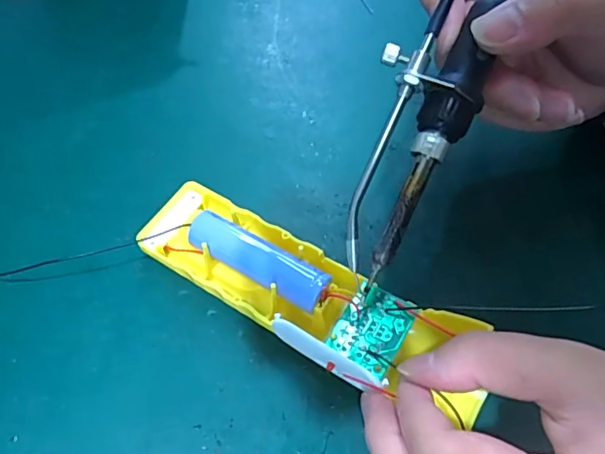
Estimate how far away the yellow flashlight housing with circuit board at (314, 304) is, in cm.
21.6
